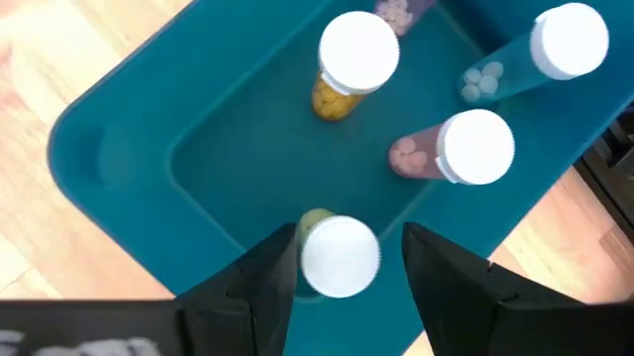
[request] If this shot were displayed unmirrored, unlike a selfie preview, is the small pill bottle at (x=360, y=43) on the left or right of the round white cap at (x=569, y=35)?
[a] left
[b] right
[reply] a
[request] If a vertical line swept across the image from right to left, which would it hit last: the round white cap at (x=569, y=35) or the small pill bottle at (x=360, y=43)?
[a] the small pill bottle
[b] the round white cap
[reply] a
